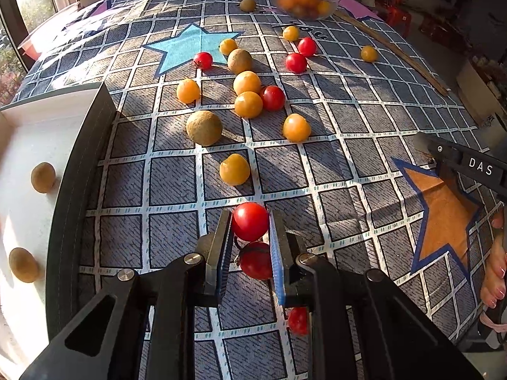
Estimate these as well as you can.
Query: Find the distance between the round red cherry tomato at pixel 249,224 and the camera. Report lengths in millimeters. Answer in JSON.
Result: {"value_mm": 103}
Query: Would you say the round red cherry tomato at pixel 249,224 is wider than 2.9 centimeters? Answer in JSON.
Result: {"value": false}
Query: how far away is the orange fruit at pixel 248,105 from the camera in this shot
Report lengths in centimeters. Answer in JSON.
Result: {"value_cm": 17.0}
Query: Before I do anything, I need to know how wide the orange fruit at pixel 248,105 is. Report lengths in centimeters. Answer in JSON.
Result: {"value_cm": 2.3}
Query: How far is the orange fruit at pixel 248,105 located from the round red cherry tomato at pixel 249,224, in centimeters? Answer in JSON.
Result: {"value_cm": 10.0}
